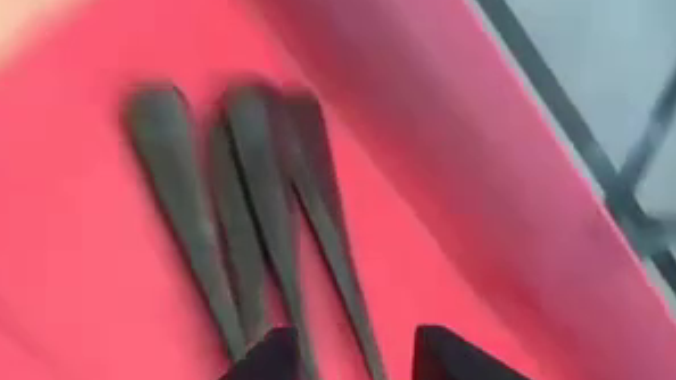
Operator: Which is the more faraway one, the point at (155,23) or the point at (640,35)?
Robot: the point at (640,35)
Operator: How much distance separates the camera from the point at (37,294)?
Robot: 18.6 centimetres
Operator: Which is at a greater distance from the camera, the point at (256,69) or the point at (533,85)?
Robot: the point at (533,85)
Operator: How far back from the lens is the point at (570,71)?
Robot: 169.7 centimetres
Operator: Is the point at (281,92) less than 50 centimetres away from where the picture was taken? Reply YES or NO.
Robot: YES
